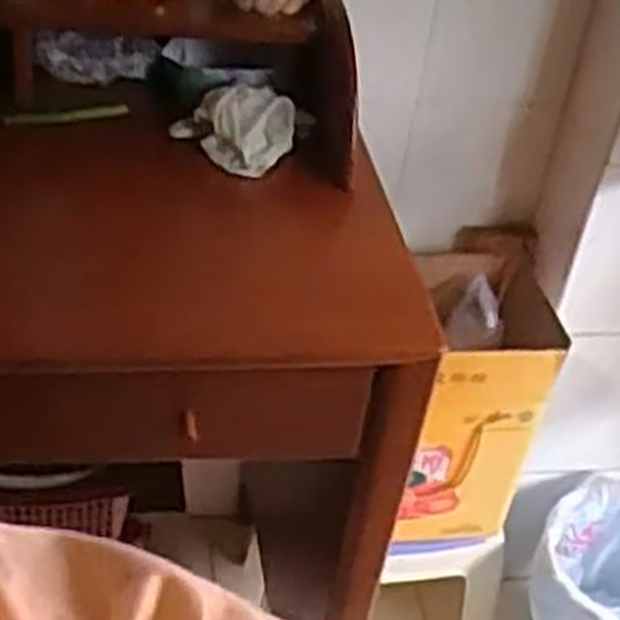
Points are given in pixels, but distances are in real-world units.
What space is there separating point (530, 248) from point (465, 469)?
303 millimetres

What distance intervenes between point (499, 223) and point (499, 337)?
183 mm

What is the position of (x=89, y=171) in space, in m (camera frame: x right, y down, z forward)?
(-0.221, -0.138, 1.058)

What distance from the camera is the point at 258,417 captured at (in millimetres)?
867

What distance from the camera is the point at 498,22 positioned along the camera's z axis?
1.300 meters

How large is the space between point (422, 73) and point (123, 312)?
531 mm

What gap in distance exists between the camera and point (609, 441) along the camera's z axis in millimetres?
1518

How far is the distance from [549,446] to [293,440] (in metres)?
0.735

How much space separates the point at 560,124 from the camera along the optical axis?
1380mm

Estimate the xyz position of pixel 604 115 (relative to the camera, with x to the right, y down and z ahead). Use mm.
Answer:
(349, -232, 1295)

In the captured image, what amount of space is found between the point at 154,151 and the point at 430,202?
1.609ft

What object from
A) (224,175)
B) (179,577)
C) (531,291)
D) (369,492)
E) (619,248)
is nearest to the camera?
(179,577)

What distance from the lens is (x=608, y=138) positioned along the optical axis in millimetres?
1297

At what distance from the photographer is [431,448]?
1.303 m

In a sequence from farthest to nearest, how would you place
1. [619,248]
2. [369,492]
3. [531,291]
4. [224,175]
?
[619,248] > [531,291] > [224,175] > [369,492]

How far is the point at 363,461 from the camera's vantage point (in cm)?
91.7

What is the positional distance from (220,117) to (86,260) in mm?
191

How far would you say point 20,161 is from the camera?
1051 millimetres

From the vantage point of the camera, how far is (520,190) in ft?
4.634

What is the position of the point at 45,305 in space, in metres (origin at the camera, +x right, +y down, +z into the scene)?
(-0.252, -0.004, 1.011)

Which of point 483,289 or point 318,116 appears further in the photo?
point 483,289

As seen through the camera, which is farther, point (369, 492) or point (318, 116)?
point (318, 116)

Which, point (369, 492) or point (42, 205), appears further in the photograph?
point (42, 205)
